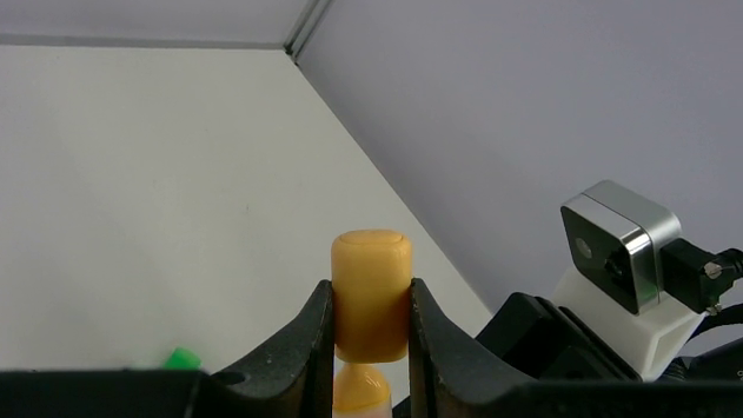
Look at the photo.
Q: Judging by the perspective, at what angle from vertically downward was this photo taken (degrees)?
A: roughly 54°
